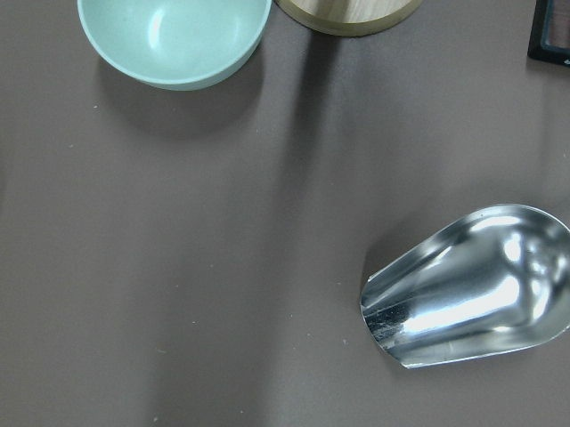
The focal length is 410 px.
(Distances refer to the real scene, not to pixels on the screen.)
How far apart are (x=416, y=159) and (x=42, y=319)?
0.319m

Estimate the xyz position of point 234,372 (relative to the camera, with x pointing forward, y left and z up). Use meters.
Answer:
(0.313, 0.038, -0.122)

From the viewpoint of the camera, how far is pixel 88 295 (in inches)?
12.59

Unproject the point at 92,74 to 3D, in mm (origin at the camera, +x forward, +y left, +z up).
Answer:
(337, 159, 113)

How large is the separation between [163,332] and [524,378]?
0.277m

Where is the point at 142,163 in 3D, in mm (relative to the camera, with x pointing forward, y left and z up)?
(329, 114, 39)

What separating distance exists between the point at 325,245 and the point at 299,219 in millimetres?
29

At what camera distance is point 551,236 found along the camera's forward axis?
11.03 inches

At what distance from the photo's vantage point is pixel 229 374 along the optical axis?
0.313 meters

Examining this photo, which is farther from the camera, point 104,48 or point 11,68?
point 11,68

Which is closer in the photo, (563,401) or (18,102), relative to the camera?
(563,401)

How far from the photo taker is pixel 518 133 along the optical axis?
1.078 ft

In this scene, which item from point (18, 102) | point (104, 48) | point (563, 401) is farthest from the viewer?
point (18, 102)

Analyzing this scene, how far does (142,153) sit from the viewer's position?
0.330 m

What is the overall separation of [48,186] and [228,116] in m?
0.154

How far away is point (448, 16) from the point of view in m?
0.339

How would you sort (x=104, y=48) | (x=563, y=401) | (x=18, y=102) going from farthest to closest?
1. (x=18, y=102)
2. (x=563, y=401)
3. (x=104, y=48)

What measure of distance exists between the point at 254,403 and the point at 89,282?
6.22 inches

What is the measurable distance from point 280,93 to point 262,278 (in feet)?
0.491

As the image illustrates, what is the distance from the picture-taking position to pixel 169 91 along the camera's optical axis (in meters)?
0.335

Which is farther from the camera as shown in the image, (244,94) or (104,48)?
(244,94)

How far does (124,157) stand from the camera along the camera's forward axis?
33.0cm

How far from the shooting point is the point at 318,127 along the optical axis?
33.1cm
